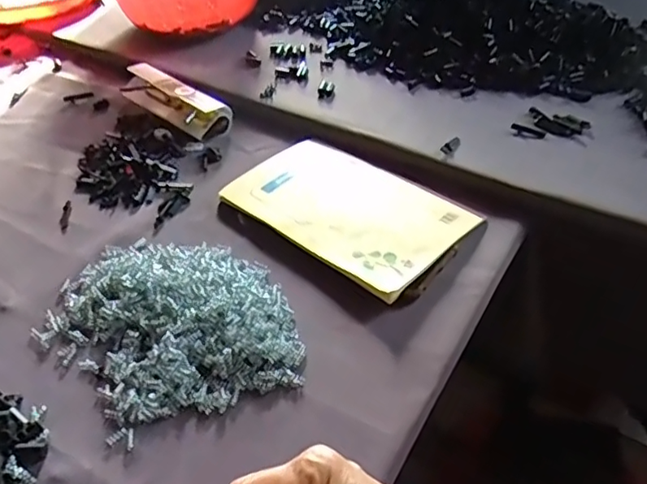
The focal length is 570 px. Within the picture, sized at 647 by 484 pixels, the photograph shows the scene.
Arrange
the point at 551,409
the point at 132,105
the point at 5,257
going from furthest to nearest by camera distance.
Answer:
1. the point at 551,409
2. the point at 132,105
3. the point at 5,257

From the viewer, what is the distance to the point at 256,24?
82.1cm

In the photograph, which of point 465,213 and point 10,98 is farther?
point 10,98

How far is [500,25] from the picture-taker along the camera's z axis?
0.722 m

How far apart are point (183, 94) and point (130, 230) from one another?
0.195 metres

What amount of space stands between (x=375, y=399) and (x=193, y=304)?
151 millimetres

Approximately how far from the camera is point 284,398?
392 mm

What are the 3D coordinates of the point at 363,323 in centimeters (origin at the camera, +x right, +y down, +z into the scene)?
(3.1, 6.3, 43.7)

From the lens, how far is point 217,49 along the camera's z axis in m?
0.779

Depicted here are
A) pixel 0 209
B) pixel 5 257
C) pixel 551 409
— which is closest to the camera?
pixel 5 257

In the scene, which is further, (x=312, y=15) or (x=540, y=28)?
(x=312, y=15)

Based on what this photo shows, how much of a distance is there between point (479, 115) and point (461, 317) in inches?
10.75

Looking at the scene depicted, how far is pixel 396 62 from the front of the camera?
70.6cm

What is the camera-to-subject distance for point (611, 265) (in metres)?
0.524

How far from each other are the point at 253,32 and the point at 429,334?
564 mm

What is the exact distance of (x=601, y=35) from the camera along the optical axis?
2.236 feet

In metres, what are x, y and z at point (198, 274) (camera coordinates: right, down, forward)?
(-0.099, 0.026, 0.453)

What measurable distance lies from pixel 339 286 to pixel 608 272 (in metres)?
0.261

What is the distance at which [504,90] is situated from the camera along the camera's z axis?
66.8 cm

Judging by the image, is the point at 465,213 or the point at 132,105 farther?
the point at 132,105

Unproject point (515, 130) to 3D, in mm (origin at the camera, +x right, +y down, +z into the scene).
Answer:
(202, -117, 599)

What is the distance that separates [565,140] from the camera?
58.7 cm

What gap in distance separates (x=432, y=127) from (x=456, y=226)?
157 millimetres
